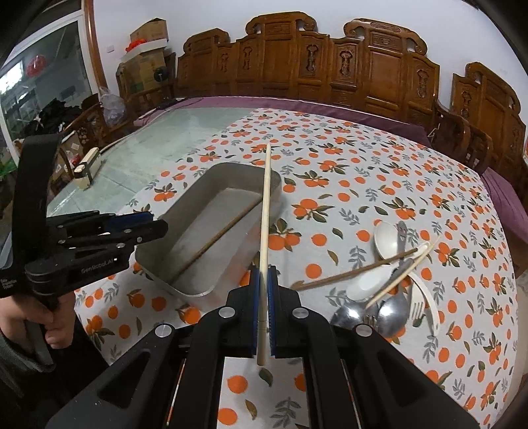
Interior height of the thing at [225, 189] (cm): 4.9
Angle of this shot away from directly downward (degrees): 44
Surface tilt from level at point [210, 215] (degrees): 1
